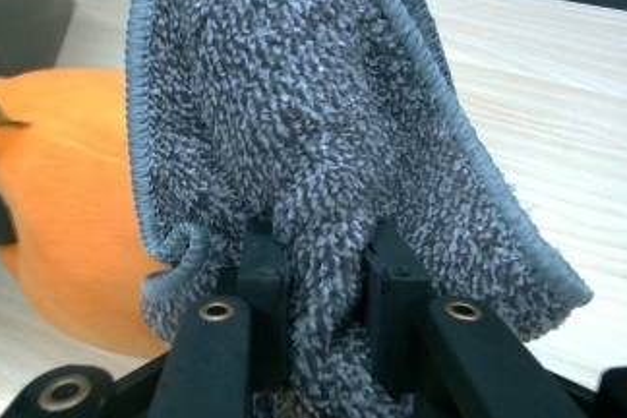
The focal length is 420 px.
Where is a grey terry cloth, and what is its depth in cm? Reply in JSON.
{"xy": [300, 126], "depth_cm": 8.4}
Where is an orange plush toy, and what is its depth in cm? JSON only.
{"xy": [41, 120], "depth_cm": 14.3}
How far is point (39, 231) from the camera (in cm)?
13.9
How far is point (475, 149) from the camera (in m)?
0.092
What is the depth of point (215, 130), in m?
0.089
